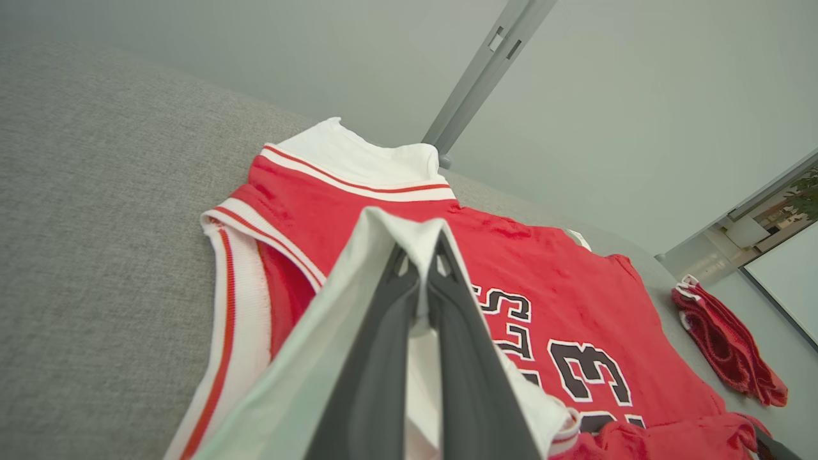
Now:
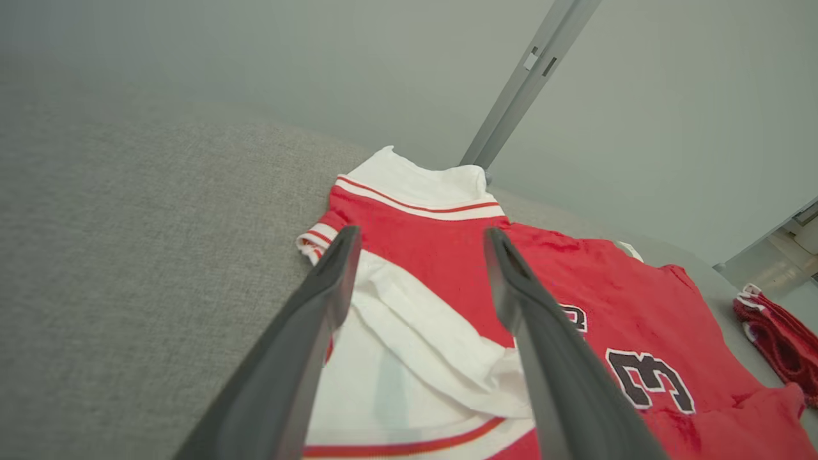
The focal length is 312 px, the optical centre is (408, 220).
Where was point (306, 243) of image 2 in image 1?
[211, 221]
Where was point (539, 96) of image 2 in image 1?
[503, 79]
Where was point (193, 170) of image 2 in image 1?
[79, 129]
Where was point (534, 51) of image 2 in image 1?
[499, 31]
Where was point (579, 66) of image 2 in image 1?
[543, 51]
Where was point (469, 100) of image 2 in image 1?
[431, 78]
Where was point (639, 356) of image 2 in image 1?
[581, 347]
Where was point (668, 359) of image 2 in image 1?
[609, 349]
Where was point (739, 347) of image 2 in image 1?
[676, 337]
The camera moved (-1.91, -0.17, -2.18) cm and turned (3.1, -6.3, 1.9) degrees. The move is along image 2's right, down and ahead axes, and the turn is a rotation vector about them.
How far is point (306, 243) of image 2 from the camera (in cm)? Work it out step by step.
Same point in image 1: (211, 221)
Lens distortion: small
Without the rotation = (211, 221) rotated by (-3.1, 6.3, -1.9) degrees = (256, 243)
Parallax in x = 256 - 306 = -50 px
Pixels from centre = 256 - 408 = -152 px
Depth = (focal length × move right - pixels from centre × move ahead) / parallax = (312 × (-1.91) - (-152) × (-2.18)) / (-50) = (-595.92 - 331.36) / (-50) = -927.28 / (-50) = 18.5 cm
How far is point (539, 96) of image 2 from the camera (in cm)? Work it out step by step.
Same point in image 1: (503, 79)
Lens distortion: small
Without the rotation = (503, 79) rotated by (-3.1, 6.3, -1.9) degrees = (535, 90)
Parallax in y = 90 - 96 = -6 px, too small to triangulate
Depth by eye ≈ 60.5 cm
